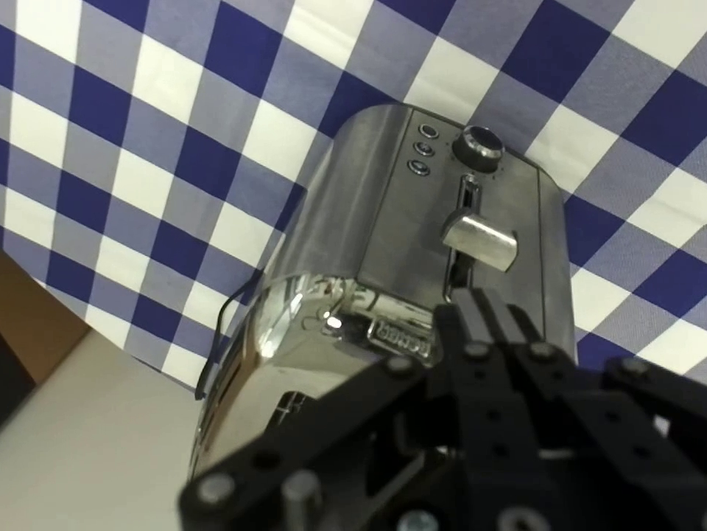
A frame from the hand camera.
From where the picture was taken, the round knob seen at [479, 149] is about 0.28 meters away.
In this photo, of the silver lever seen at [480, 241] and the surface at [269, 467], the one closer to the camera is the surface at [269, 467].
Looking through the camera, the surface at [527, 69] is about 0.30 meters away.
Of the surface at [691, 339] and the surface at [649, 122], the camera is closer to the surface at [649, 122].
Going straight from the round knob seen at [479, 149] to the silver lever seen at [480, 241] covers 0.09 meters.
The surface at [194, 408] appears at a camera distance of 0.88 meters.
